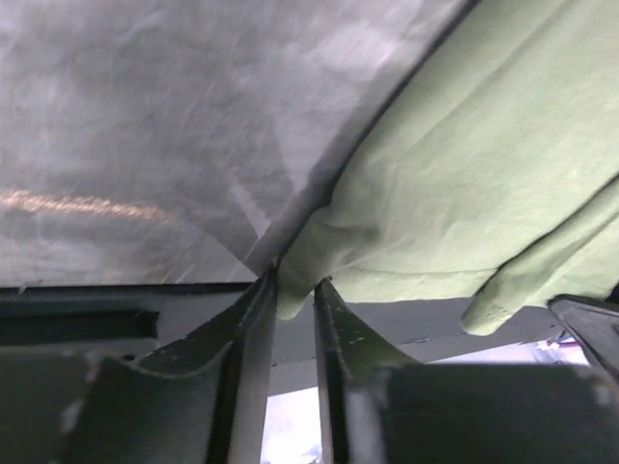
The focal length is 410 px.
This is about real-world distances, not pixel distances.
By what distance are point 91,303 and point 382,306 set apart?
0.426 ft

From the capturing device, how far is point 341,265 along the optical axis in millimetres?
135

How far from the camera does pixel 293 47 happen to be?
8.1cm

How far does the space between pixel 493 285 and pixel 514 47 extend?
0.449ft

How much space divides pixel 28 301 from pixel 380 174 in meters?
0.10

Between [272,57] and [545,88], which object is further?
[545,88]

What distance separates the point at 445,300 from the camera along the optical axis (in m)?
0.23

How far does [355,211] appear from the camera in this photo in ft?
0.40

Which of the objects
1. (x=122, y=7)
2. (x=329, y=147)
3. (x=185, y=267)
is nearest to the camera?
(x=122, y=7)

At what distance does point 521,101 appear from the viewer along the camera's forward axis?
0.367 feet

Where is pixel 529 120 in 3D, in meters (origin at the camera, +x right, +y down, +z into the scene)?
(0.065, -0.033, 0.120)

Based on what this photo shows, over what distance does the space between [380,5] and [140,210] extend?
72 mm

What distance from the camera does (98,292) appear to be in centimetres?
12.2

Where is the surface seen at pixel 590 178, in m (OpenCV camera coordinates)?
(0.108, -0.021, 0.156)

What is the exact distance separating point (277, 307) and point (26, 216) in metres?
0.08

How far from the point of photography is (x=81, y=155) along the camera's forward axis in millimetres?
85

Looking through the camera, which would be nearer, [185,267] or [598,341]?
[185,267]

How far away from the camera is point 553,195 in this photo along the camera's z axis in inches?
6.20

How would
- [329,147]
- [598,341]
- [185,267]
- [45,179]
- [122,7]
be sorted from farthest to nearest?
[598,341] > [185,267] > [329,147] > [45,179] > [122,7]

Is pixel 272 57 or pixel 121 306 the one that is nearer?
pixel 272 57

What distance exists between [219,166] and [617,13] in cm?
10.4

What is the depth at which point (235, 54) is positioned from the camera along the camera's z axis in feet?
0.26

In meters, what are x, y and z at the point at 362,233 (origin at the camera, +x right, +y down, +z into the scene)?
(0.017, 0.000, 0.128)
